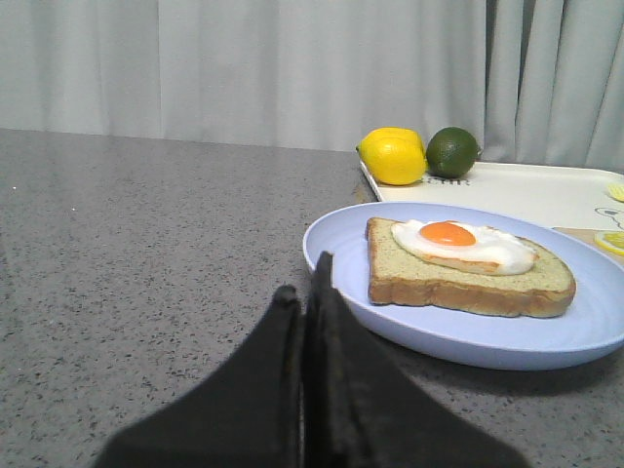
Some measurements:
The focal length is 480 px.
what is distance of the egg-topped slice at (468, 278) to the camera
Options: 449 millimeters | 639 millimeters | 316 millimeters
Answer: 316 millimeters
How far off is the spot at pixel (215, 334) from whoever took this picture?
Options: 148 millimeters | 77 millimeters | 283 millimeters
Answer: 283 millimeters
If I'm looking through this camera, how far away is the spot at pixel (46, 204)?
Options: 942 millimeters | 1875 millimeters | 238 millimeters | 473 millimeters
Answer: 473 millimeters
